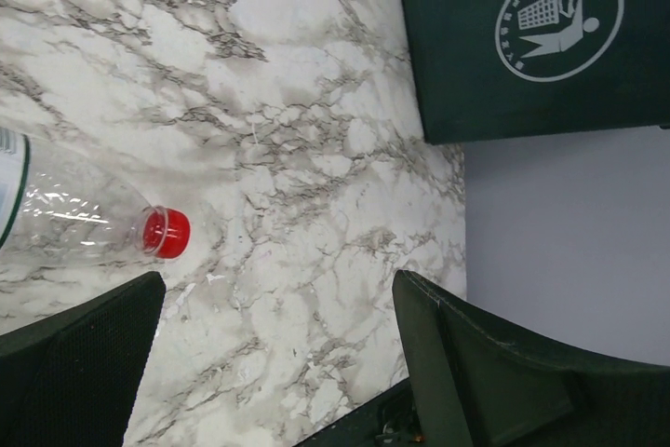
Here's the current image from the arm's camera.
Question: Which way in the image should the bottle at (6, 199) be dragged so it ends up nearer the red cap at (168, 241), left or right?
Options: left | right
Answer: right

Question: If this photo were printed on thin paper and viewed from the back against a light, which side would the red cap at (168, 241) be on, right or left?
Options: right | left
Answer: right

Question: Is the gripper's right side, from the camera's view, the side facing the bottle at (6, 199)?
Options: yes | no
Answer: no

